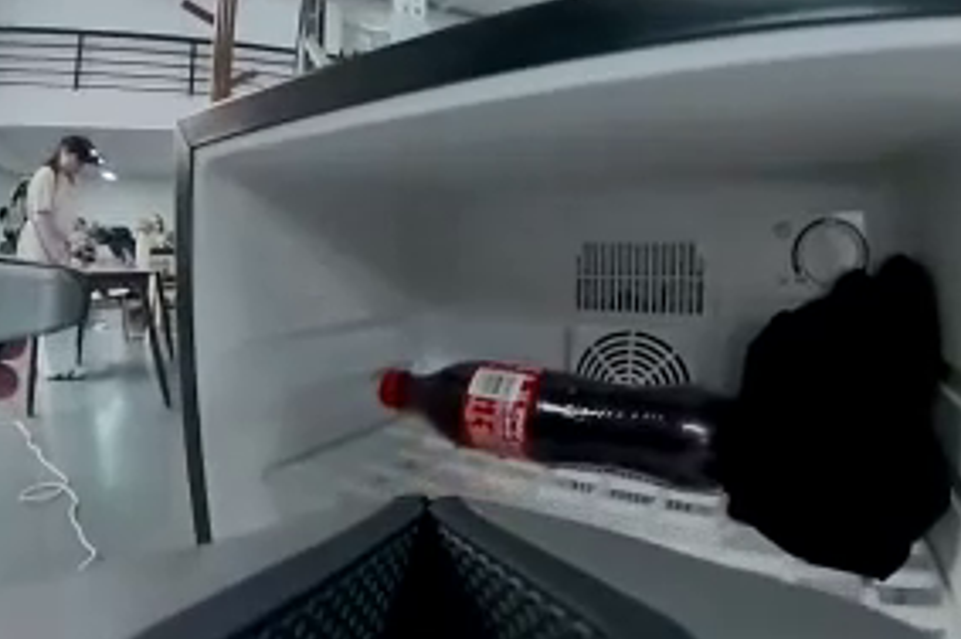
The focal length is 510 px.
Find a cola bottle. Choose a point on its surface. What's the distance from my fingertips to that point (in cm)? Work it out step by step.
Where the fingertips would meet: at (408, 490), depth ≈ 10.7 cm
Cola bottle: at (487, 406), depth ≈ 31.2 cm
Forward = object depth - fingertip depth = 31.2 - 10.7 = 20.5 cm
Right of the fingertips ≈ 3.6 cm
Down from the fingertips ≈ 4.5 cm
Distance = √(forward² + right² + down²) = √(20.5² + 3.6² + 4.5²) = 21.3 cm
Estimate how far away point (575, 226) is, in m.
0.357
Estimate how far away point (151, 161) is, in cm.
572.0
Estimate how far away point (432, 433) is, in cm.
35.4
